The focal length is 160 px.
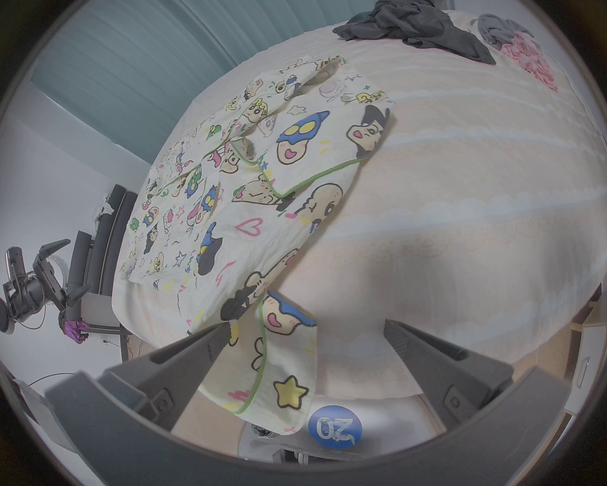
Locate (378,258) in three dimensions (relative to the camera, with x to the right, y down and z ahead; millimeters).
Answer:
(47, 9, 97)

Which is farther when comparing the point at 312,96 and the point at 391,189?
the point at 312,96

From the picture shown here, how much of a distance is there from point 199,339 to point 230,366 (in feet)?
0.290

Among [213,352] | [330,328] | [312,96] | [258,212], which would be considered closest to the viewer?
[213,352]

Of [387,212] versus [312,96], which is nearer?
[387,212]

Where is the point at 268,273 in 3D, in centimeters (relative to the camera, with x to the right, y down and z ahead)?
(-2.2, 1.9, 10.1)

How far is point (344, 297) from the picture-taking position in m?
0.098

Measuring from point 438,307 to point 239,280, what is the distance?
0.397 feet

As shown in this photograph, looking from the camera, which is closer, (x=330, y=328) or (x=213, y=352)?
(x=213, y=352)

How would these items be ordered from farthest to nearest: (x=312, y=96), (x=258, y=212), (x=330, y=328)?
(x=312, y=96) > (x=258, y=212) > (x=330, y=328)

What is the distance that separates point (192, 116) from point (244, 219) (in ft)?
2.603

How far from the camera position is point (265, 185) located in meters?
0.134

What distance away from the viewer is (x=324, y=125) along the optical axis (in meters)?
0.112

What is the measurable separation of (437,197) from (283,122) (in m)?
0.174

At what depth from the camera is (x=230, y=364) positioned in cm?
11.9

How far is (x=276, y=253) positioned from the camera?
0.099 meters

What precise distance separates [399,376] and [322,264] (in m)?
0.091

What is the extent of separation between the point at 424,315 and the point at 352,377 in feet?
0.197

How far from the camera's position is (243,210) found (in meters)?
0.126

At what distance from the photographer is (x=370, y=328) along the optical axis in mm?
88

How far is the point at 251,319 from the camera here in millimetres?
116

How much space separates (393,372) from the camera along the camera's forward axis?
7.8 cm

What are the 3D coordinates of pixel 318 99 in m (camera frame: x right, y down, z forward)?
(0.019, -0.177, 0.162)
